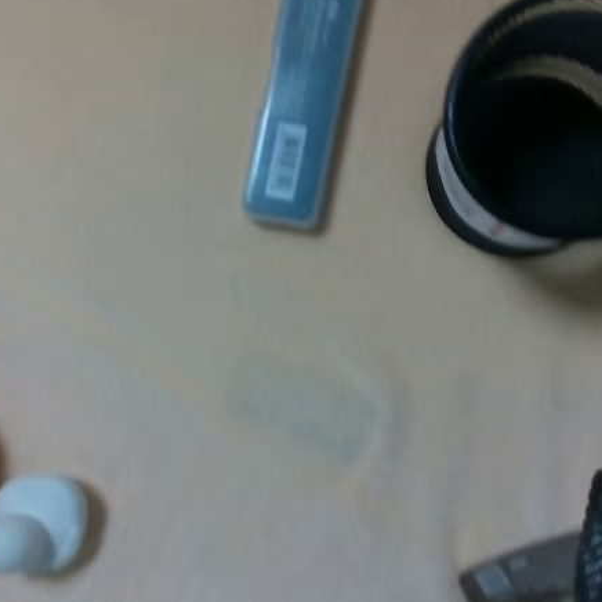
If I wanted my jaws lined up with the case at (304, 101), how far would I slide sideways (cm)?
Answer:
3.8 centimeters to the right.
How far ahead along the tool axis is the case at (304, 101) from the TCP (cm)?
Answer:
27.4 centimeters.
